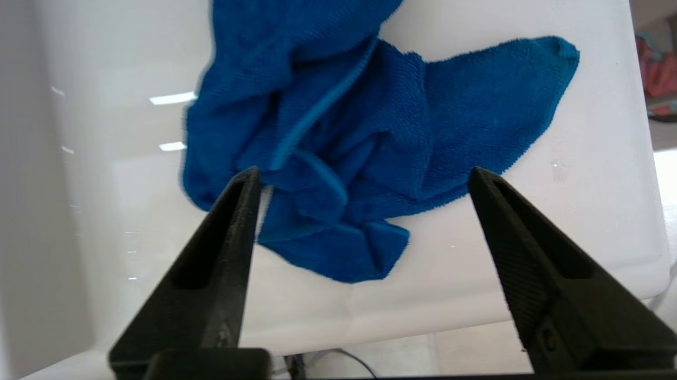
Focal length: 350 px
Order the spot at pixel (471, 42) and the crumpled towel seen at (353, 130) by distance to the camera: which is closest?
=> crumpled towel seen at (353, 130)
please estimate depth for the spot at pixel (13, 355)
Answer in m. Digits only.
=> 0.19
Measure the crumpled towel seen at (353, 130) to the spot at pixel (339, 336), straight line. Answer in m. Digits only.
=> 0.13
